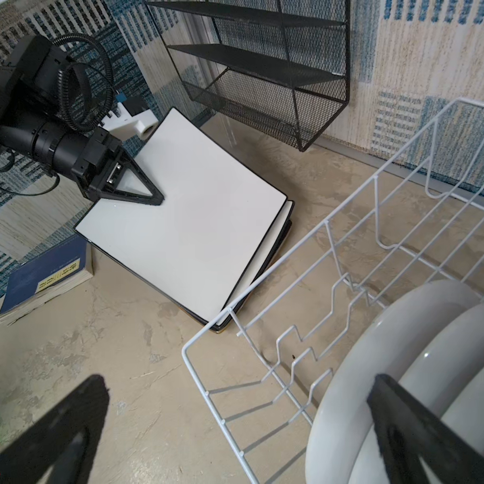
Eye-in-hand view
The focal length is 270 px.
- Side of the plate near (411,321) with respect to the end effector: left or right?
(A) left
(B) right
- (B) right
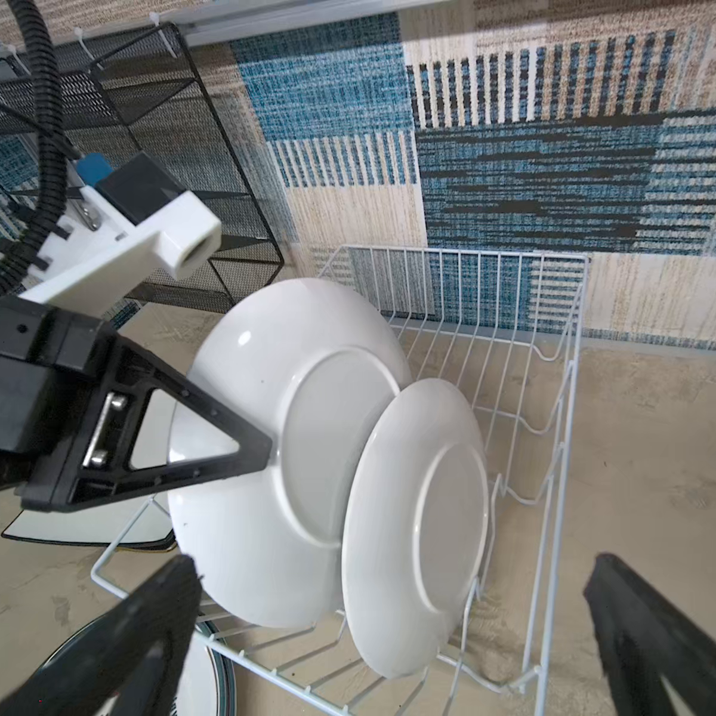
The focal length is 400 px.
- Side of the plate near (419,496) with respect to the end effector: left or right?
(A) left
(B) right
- (B) right
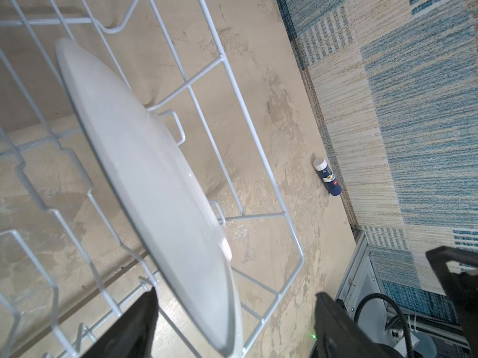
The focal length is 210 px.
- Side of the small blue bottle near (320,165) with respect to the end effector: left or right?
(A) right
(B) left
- (A) right
